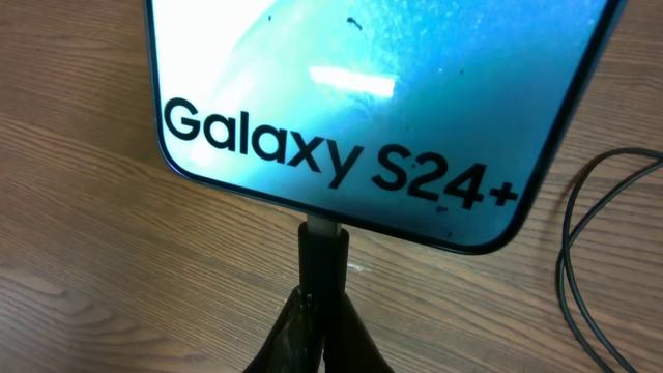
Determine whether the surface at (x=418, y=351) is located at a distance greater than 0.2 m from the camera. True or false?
True

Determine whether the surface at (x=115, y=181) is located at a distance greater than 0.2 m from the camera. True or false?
True

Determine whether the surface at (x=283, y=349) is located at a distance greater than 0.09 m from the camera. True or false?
False

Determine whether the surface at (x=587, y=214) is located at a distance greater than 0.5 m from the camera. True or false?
False

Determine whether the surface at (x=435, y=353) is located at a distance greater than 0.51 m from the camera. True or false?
False

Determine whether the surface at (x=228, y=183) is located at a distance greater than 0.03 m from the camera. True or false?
True

